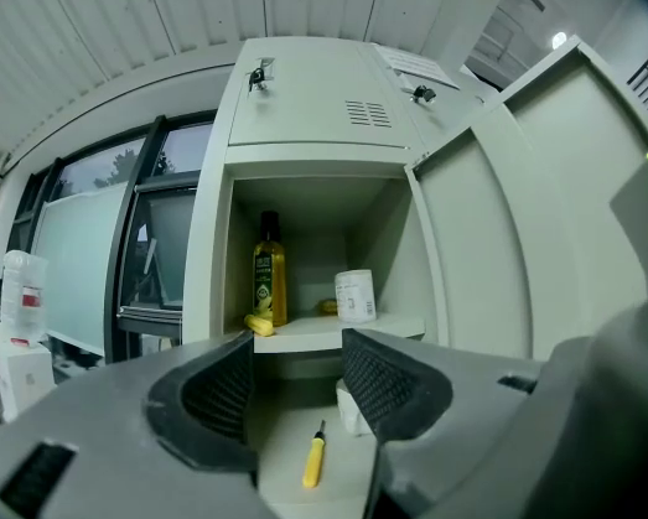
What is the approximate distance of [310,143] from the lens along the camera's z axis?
218mm

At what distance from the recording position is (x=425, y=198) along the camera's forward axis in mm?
229

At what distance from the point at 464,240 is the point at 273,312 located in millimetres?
279

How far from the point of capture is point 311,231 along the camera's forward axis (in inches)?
21.91

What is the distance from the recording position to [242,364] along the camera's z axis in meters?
0.10

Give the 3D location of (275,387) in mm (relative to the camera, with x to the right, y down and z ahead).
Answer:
(-127, 367, 475)

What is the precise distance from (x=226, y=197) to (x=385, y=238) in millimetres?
292

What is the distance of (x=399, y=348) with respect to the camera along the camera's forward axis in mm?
89

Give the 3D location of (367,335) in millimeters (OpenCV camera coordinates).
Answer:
(26, 44, 108)

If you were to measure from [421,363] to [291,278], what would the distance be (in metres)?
0.54

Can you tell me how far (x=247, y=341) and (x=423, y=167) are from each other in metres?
0.27

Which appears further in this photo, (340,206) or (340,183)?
(340,206)

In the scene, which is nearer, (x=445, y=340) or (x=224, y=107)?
(x=445, y=340)

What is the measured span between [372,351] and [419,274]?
206mm

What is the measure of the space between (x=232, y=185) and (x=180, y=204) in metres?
1.10

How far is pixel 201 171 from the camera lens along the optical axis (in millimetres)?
186

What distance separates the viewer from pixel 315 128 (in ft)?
0.74

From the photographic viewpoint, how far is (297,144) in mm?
214

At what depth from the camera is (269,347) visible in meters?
0.21

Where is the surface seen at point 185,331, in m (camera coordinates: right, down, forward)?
(-0.134, 0.075, 0.151)

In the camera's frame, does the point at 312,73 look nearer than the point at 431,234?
No

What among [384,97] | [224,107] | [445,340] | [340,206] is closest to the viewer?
[445,340]

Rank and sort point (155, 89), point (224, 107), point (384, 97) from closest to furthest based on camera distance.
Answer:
point (224, 107) < point (384, 97) < point (155, 89)
